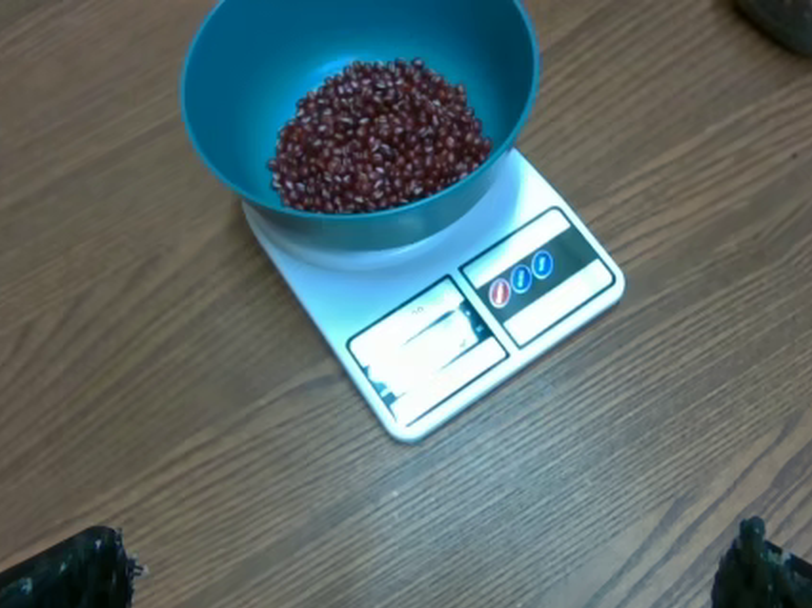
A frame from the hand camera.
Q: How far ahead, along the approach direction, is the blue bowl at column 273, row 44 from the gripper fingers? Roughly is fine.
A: 301 mm
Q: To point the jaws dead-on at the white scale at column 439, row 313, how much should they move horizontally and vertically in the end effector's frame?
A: 5 mm to the right, 58 mm down
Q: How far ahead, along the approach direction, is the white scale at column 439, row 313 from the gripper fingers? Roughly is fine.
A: 231 mm
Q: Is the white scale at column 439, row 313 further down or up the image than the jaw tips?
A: up
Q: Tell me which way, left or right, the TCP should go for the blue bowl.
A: left
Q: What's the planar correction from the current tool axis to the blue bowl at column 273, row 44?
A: 85 mm to the left, 71 mm up
